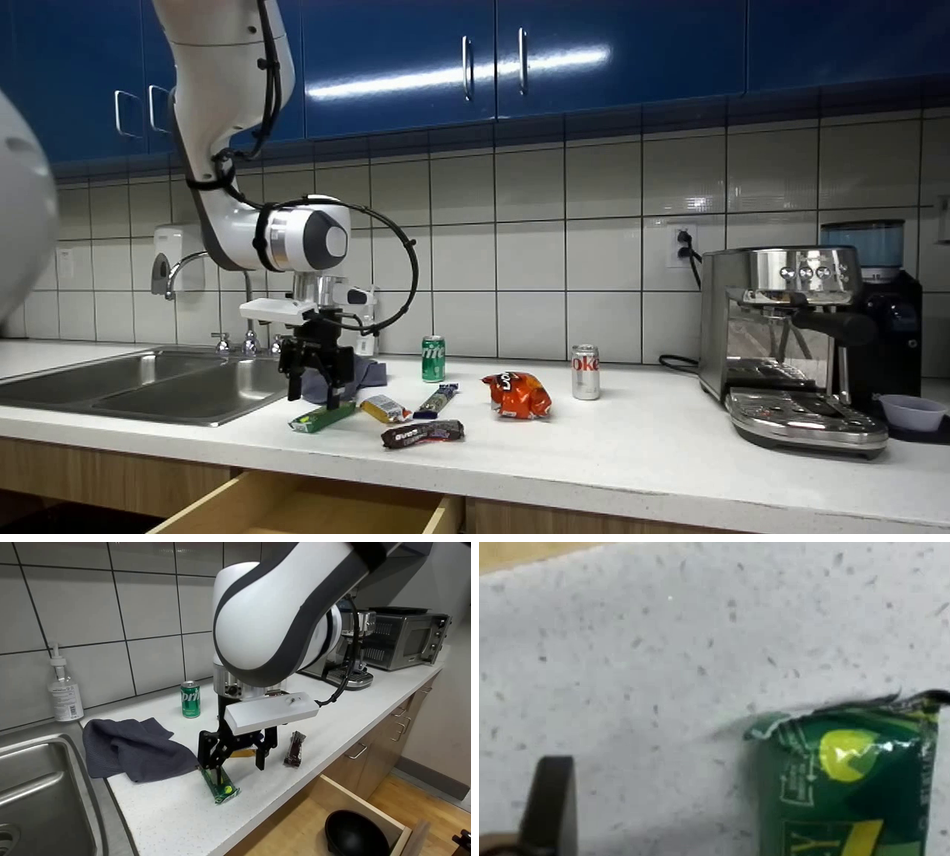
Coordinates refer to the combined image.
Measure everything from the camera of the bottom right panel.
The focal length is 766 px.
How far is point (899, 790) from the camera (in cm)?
18.9
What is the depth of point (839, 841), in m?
0.192
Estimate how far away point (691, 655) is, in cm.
20.2
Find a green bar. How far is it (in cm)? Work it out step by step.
Position in the image: (845, 829)
Endpoints: (757, 826), (929, 816)
Size in the image = √((929 - 757)² + (826 - 816)²) = 172 px
Actual size ≈ 4.3 cm
Depth = focal length · actual size / size in the image = 766 · 4.3 / 172 = 19.1 cm
